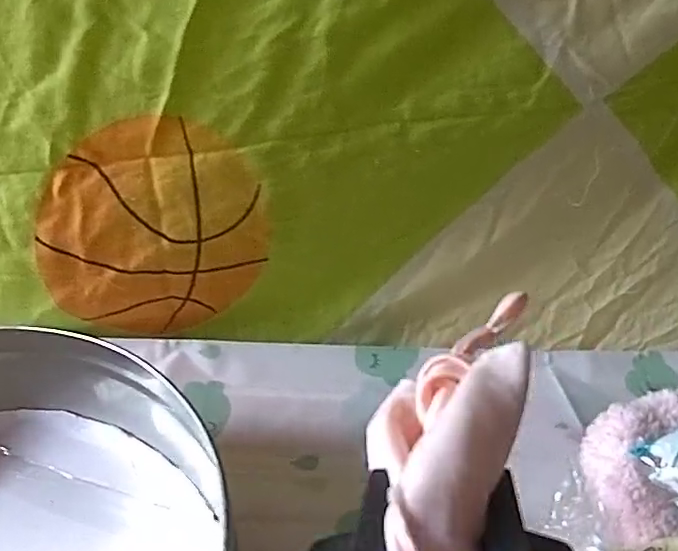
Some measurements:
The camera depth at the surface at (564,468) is 29 cm.
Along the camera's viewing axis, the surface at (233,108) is 31 cm out.
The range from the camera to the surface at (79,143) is 32 cm.
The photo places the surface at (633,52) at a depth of 30 cm.
